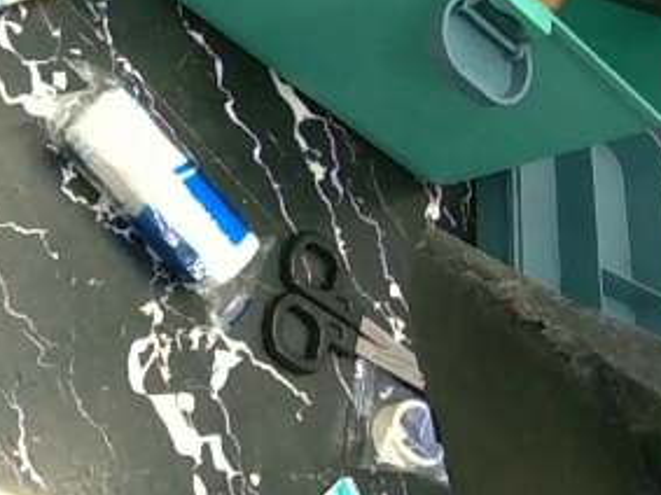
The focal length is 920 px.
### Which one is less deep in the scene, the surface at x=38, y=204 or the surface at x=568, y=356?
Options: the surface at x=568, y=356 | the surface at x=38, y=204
the surface at x=568, y=356

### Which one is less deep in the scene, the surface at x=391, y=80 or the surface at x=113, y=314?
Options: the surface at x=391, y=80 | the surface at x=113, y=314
the surface at x=113, y=314

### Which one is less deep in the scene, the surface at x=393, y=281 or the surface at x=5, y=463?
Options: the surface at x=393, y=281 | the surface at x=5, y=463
the surface at x=5, y=463

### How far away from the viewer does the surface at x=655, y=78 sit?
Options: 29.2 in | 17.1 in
17.1 in

